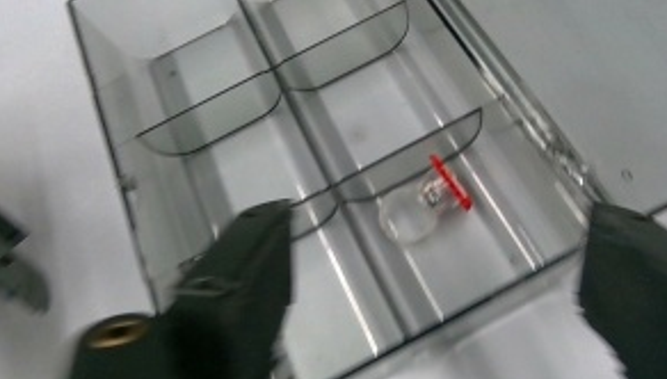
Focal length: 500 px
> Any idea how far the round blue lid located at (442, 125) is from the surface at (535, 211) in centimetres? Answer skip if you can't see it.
skip
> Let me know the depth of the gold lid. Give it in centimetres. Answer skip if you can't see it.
skip
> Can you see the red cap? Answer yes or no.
Yes
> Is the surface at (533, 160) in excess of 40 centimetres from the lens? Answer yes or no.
No
